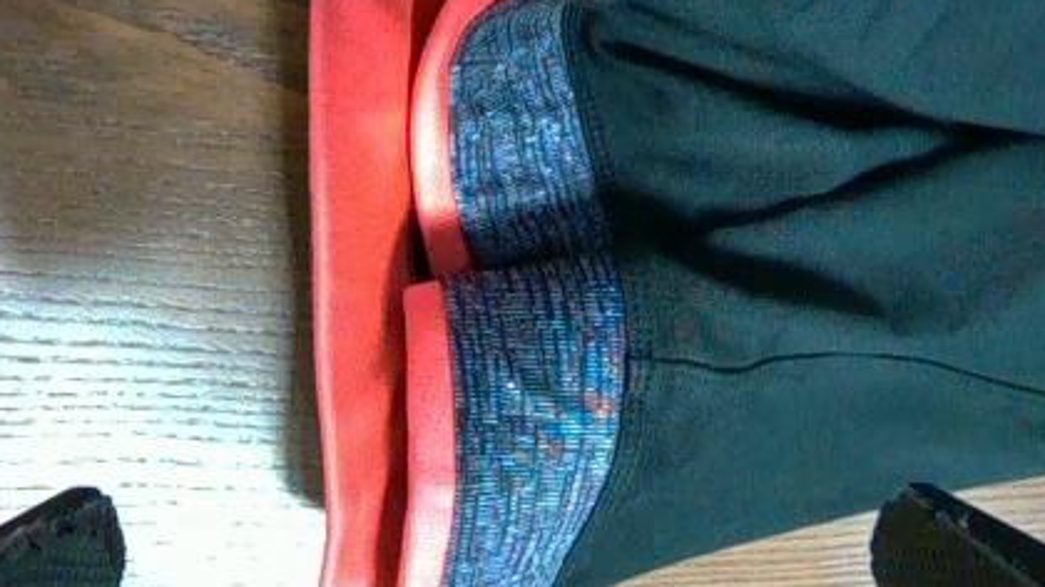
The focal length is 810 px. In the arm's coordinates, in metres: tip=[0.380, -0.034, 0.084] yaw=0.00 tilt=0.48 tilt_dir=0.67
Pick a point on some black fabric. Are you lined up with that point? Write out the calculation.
Black fabric: at (946, 175)
Spot straight below the gripper: (367, 367)
Gap right in the image: about 0.173 m
Gap up in the image: about 0.032 m
Image right, in the arm's axes = (cos(yaw), sin(yaw)) = (cos(0.00), sin(0.00)) = (1.000, 0.000)
Image up, in the arm's axes = (-sin(yaw), cos(yaw)) = (0.000, 1.000)
Move = gap right * image right + gap up * image up = 0.173 * (1.000, 0.000) + 0.032 * (0.000, 1.000) = (0.173, 0.032) m
Goal = tip + move = (0.380, -0.034) + (0.173, 0.032) = (0.553, -0.002) m
Distance to move = sqrt(0.173^2 + 0.032^2) = 0.176 m
Lined up (within 0.02 m)? 0.176 >= 0.02, so no
